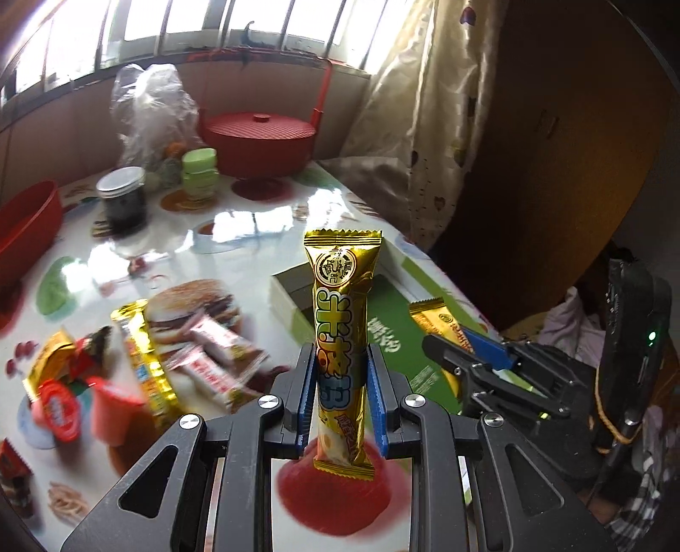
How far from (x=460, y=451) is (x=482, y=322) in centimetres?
27.4

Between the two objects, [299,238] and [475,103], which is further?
[475,103]

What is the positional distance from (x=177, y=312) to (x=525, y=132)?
1.001 meters

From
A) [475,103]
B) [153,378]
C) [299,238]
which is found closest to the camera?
[153,378]

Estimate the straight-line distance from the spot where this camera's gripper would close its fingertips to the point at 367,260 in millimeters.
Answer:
52

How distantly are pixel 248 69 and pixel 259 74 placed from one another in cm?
3.0

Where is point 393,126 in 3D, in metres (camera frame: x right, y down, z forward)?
(0.164, -0.468, 0.656)

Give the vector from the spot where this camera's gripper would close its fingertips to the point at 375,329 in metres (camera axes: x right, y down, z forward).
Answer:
(0.037, 0.008, 0.119)

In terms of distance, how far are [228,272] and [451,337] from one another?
0.216 meters

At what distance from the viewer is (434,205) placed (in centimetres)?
66.3

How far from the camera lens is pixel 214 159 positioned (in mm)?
305

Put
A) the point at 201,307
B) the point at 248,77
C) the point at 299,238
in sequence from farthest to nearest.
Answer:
the point at 248,77 > the point at 299,238 > the point at 201,307

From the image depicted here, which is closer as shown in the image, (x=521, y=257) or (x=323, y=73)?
(x=323, y=73)

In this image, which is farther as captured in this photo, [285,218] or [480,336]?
[285,218]

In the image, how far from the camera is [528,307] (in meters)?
0.800

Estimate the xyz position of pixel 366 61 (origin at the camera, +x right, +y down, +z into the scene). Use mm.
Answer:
(85, -665, 559)

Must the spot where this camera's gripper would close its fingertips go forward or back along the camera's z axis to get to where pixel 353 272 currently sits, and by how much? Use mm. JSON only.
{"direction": "back", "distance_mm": 25}

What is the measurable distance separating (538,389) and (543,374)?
1.2 cm

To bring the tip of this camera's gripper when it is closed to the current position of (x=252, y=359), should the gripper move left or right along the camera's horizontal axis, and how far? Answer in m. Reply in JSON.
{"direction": "left", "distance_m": 0.064}

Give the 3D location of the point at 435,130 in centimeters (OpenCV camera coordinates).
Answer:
(25.7, -40.8, 56.5)

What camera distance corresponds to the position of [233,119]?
39.3 cm

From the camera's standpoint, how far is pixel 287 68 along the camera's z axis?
45.3 cm

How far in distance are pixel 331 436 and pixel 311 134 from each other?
46.5 centimetres

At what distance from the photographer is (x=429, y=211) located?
0.666 m

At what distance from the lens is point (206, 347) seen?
0.179 m

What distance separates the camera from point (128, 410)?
120 millimetres

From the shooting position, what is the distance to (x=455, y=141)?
56.3 centimetres
